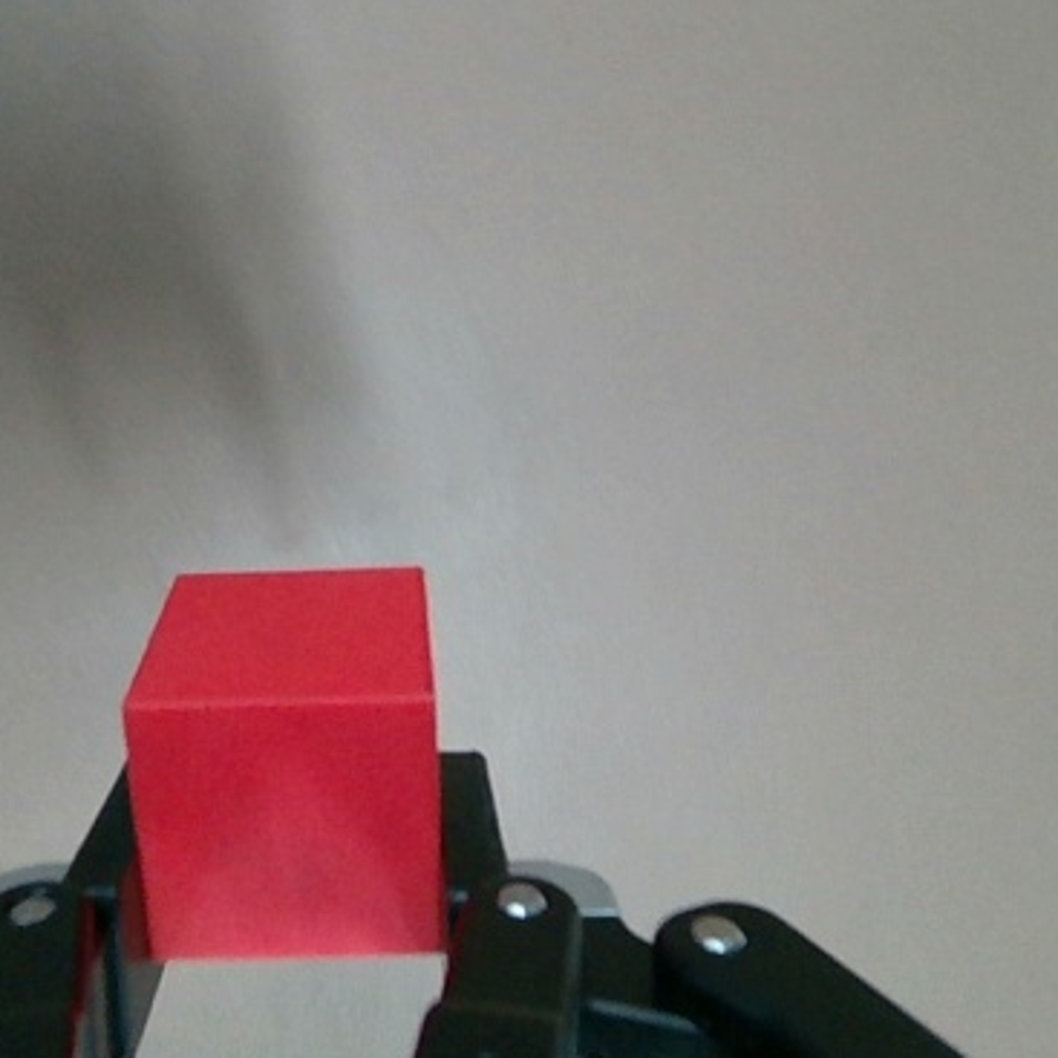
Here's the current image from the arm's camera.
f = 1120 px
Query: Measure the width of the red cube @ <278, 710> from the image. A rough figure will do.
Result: 0.04 meters
